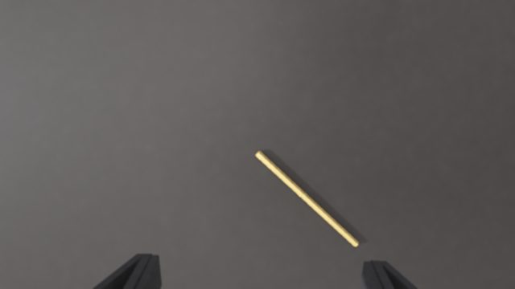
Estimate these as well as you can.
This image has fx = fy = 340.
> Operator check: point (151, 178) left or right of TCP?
left
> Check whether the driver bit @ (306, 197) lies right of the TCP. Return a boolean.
true
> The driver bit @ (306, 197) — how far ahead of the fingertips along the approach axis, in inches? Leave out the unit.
4.0
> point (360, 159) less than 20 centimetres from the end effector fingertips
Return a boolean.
true
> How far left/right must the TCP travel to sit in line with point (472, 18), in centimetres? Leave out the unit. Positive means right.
+9.9
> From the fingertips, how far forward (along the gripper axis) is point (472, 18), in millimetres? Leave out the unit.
110
